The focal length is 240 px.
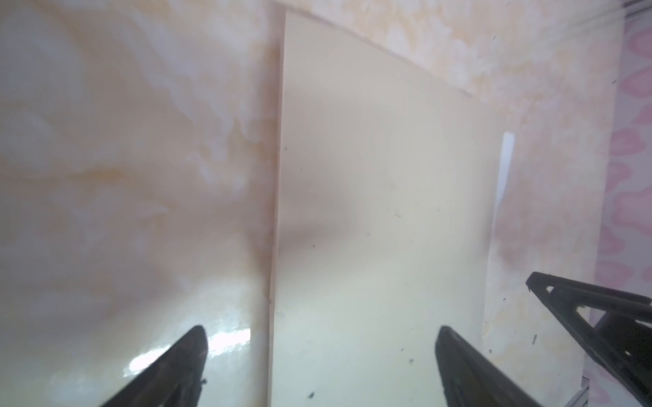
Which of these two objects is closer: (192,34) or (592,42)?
(192,34)

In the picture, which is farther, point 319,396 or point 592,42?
point 592,42

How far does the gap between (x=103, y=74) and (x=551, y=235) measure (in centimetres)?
49.3

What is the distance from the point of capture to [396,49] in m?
0.17

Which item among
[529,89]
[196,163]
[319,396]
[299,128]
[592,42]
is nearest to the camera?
[196,163]

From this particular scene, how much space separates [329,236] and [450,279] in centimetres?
14.0

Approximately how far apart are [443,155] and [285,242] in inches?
5.87

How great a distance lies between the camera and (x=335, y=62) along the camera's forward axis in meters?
0.14

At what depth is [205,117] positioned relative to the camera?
0.363 ft

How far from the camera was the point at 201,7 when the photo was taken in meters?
0.11

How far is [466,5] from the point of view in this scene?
0.21 meters

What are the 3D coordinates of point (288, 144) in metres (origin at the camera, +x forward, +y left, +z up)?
(0.130, 0.021, 0.030)

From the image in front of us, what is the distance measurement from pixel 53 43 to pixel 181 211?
0.231ft

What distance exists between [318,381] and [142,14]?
0.20 metres

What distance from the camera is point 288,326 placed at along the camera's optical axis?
13.8 cm

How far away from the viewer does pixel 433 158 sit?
0.19 m

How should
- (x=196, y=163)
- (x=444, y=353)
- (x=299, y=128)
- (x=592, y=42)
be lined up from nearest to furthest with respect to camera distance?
(x=444, y=353) < (x=196, y=163) < (x=299, y=128) < (x=592, y=42)

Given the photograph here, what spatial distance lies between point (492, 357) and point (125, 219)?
0.37 m

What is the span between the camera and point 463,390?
7.9 centimetres

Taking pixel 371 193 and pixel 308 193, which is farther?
pixel 371 193

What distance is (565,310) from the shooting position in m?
0.18

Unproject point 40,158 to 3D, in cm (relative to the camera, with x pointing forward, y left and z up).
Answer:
(8.4, 10.4, 1.5)

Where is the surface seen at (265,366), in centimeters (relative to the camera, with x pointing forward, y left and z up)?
(13.3, 3.4, -8.5)
